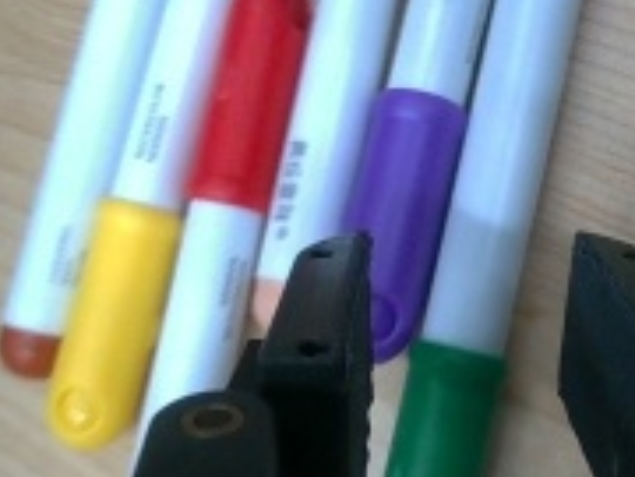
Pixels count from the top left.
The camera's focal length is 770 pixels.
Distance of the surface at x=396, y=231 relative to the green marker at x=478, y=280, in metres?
~0.016 metres
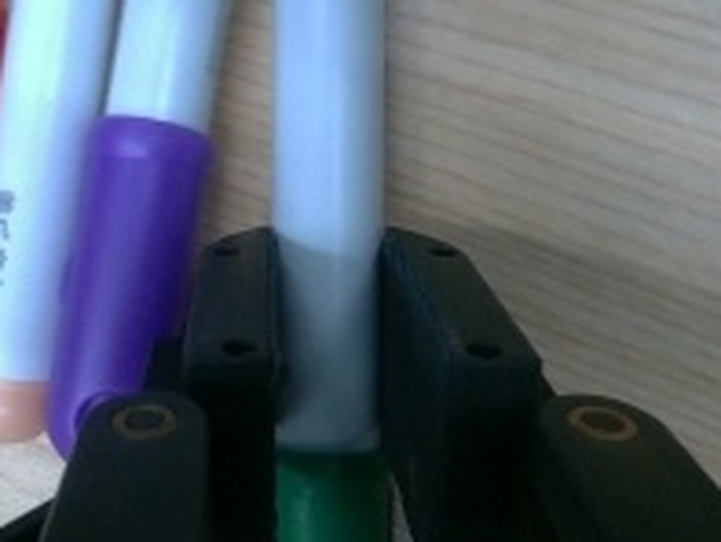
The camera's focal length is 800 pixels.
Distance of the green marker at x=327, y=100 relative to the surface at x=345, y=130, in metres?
~0.004 metres
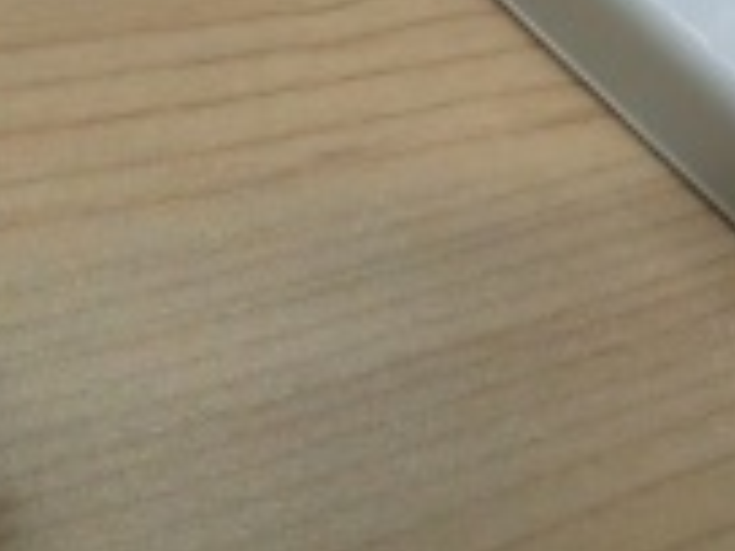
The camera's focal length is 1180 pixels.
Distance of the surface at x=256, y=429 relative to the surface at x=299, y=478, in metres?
~0.006 metres
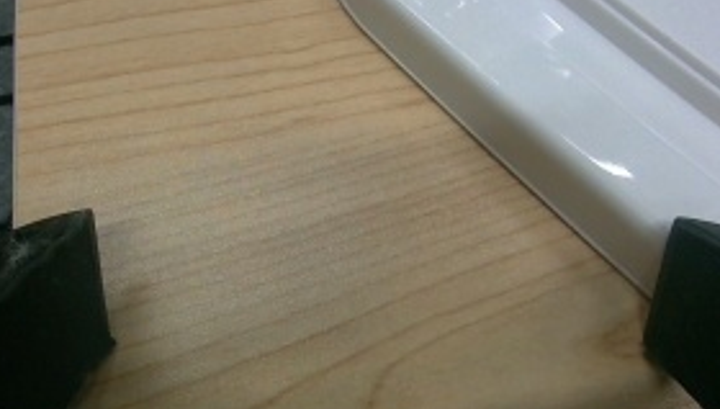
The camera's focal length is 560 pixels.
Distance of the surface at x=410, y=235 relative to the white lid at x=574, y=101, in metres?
~0.040 metres
